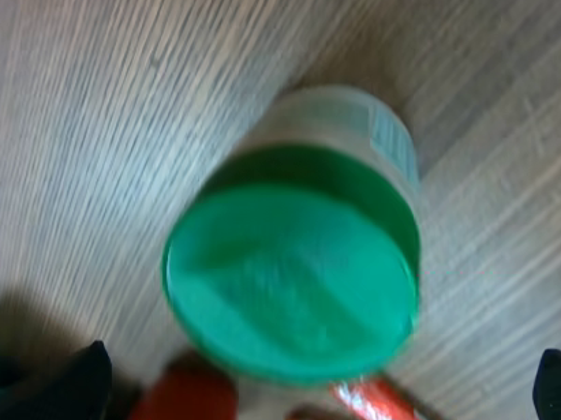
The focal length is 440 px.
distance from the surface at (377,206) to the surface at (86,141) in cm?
about 16.2 cm
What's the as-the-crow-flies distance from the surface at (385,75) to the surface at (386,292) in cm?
about 9.1 cm
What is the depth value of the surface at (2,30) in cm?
about 19.7 cm
